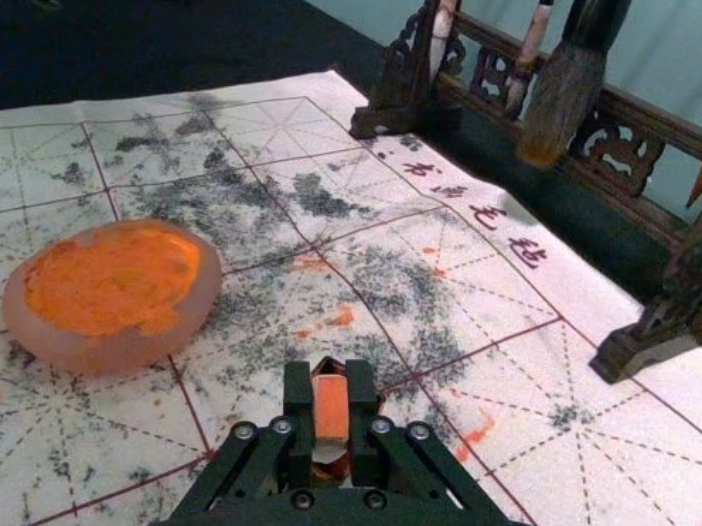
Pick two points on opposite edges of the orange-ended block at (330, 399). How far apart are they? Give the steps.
Real size ≈ 1.7 cm
Edge pixels: (330, 374), (332, 442)
Size in pixels = √((332 − 330)² + (442 − 374)²) = 68 px
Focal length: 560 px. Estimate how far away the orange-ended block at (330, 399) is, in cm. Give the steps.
Distance = focal length × real size ÷ size in pixels = 560 × 1.7 ÷ 68 = 14.0 cm
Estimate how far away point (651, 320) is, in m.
0.251
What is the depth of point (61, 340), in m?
0.235
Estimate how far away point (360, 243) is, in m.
0.331
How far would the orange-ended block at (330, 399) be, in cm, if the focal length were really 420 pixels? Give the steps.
Distance = focal length × real size ÷ size in pixels = 420 × 1.7 ÷ 68 = 10.5 cm
